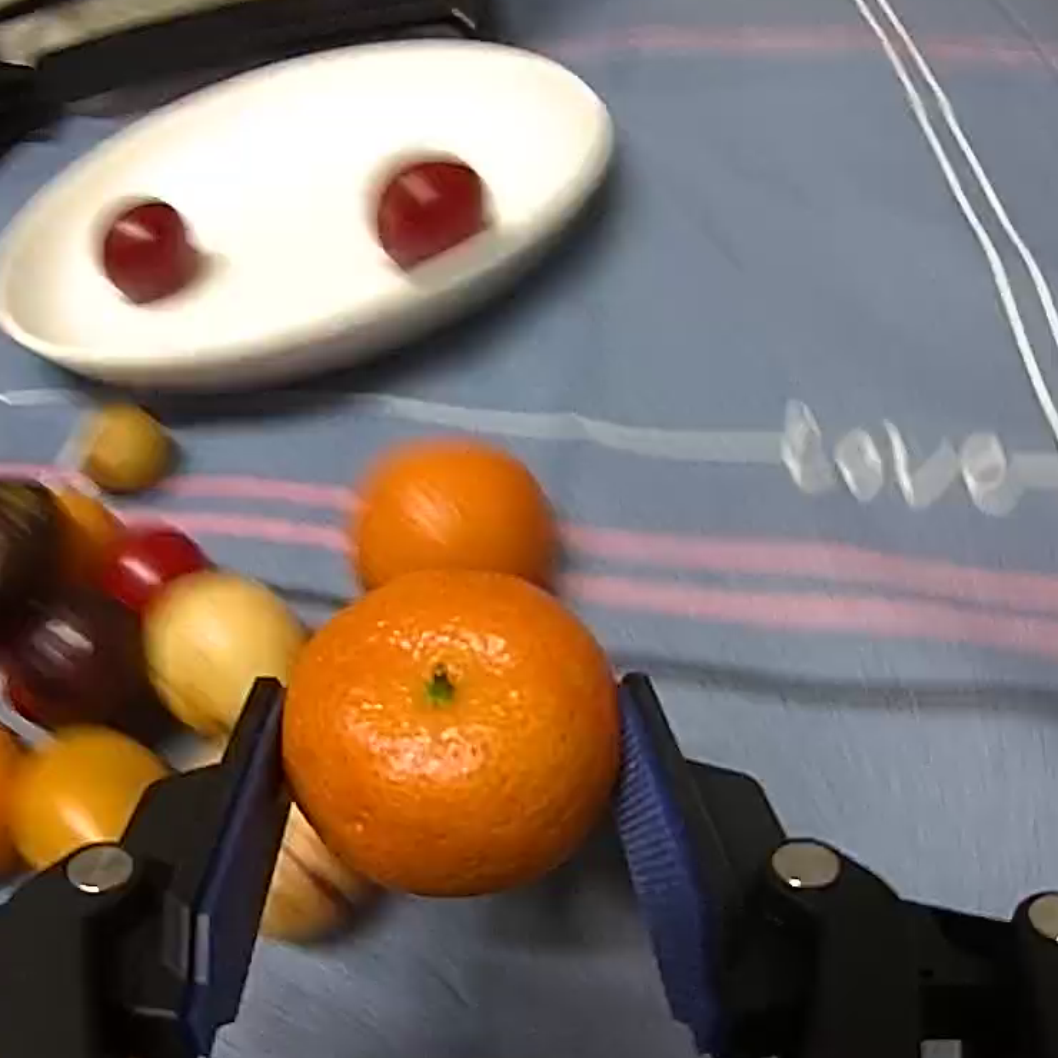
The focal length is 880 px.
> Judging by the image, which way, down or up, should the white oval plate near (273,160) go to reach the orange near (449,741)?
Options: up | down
down
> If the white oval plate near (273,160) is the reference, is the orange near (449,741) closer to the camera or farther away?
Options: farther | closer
closer
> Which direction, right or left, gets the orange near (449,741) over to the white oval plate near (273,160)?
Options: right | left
left
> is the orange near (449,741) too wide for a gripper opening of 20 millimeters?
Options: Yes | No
Yes
